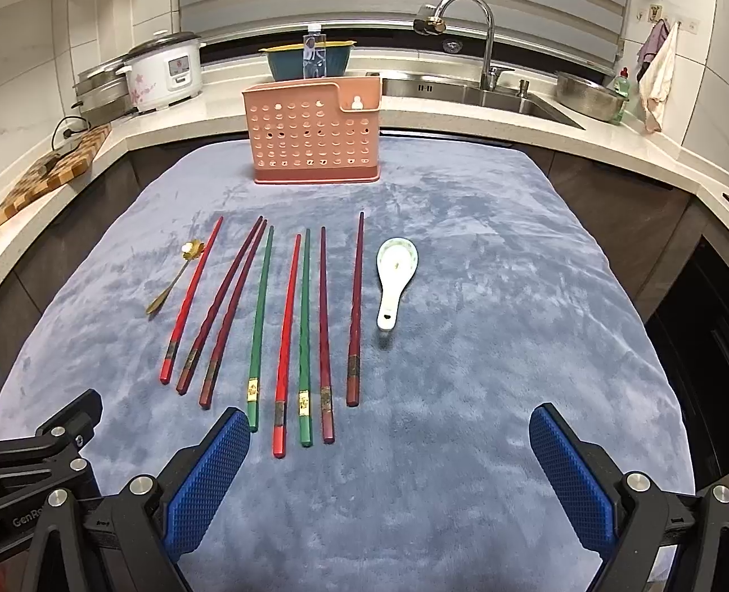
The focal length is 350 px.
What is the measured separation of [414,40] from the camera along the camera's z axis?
99.8 cm

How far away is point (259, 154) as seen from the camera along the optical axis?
17.95 inches

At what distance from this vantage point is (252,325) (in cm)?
28.3

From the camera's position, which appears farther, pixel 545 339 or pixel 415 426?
pixel 545 339

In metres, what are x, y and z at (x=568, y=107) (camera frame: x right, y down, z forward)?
(0.650, -0.633, 0.877)

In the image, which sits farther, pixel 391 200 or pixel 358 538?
pixel 391 200

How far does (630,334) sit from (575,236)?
6.37 inches

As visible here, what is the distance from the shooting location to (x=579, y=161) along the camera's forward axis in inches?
25.35

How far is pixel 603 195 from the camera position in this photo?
2.274ft

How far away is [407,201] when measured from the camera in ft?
1.372

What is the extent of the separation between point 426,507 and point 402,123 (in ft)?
2.146

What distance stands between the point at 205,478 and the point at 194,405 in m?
0.177

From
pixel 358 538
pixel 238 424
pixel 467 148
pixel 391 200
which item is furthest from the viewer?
pixel 467 148

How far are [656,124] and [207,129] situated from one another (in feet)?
4.221

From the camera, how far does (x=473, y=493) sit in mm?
181

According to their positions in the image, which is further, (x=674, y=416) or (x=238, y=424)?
(x=674, y=416)

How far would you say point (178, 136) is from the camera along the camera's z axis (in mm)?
648

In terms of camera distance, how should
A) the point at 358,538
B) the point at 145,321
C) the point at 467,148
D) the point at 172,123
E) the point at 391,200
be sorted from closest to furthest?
the point at 358,538, the point at 145,321, the point at 391,200, the point at 467,148, the point at 172,123

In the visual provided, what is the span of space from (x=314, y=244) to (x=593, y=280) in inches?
11.82

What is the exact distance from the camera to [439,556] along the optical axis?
0.154 metres

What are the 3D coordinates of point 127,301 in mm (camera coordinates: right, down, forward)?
(-248, 2, 303)

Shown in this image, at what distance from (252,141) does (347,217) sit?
0.656ft

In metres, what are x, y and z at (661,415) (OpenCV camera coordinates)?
(0.246, 0.097, 0.198)
